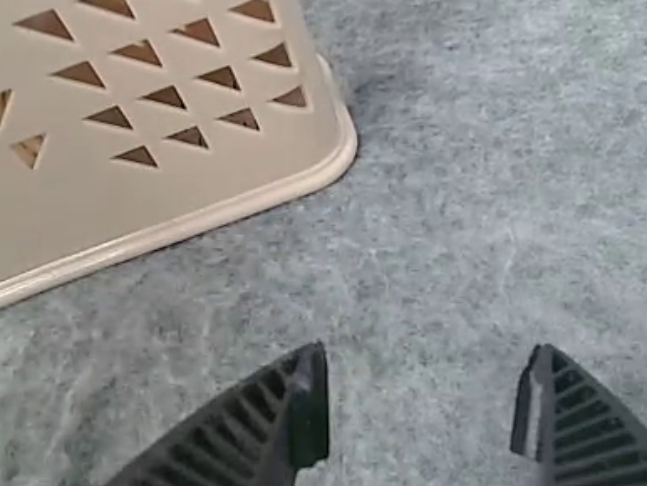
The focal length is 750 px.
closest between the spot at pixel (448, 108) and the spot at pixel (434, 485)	the spot at pixel (434, 485)
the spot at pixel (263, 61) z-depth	8.7 inches
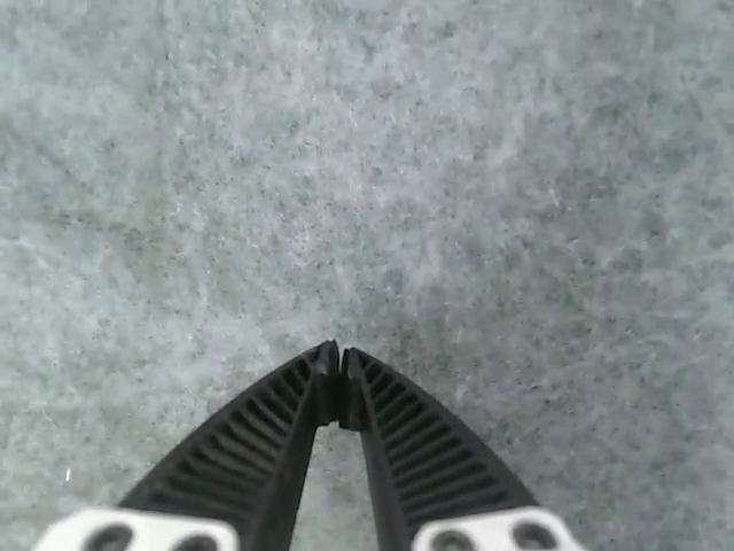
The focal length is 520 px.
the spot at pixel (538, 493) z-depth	5.1 inches
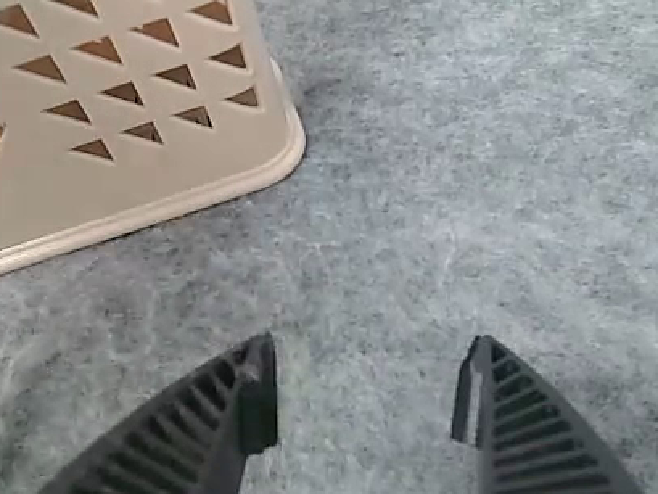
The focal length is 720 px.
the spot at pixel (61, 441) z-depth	7.5 inches
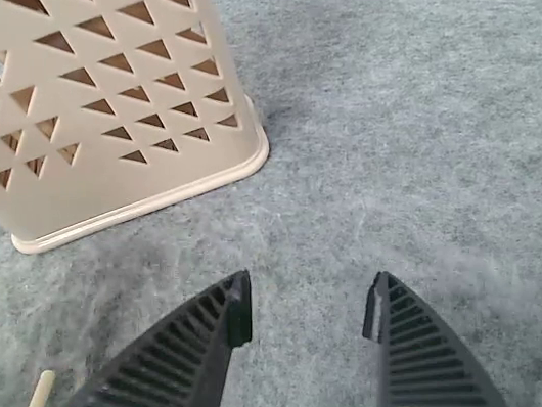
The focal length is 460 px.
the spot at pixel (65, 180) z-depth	9.1 inches
